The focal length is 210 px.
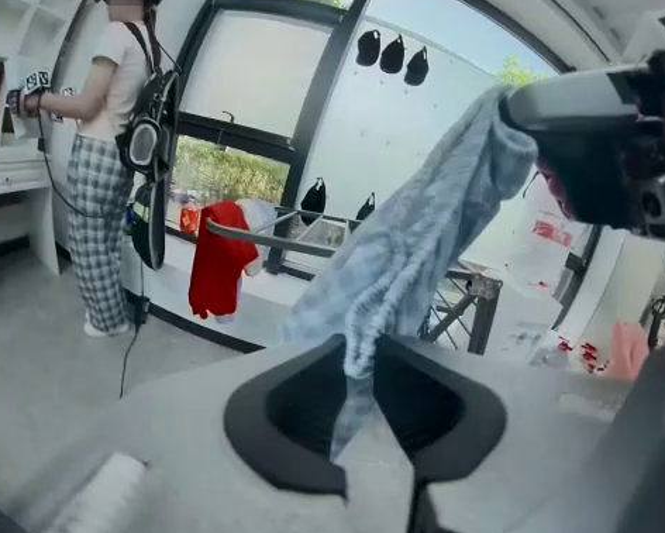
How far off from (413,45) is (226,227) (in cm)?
138.9

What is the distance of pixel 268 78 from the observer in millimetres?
879

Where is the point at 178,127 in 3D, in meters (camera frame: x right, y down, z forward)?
(-0.929, -0.756, 0.955)

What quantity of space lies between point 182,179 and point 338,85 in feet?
3.62

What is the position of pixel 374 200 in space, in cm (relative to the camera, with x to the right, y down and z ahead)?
(23.3, -37.2, 115.6)

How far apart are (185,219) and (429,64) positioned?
1735 millimetres

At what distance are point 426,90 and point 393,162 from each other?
486 millimetres

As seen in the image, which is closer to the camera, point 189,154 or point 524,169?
point 524,169

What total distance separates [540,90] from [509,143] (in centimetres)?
3.4

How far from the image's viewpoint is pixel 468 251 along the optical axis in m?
1.26

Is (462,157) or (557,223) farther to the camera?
(557,223)

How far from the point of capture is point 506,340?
692mm

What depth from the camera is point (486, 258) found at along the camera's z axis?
1.28 m

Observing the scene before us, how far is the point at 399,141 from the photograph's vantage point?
40.11 inches

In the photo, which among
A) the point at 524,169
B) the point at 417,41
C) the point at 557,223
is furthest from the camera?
the point at 417,41

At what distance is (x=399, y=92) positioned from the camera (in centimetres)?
90.5

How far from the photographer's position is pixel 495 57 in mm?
730

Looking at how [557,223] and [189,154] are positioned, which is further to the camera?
[189,154]

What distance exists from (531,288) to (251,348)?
1.36 metres

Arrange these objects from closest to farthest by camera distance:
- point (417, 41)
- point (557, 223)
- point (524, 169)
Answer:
point (524, 169) < point (557, 223) < point (417, 41)

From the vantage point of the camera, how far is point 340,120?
3.250 ft

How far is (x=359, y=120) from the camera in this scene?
985mm

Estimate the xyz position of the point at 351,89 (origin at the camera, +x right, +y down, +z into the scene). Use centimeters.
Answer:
(7.9, -95.6, 91.7)
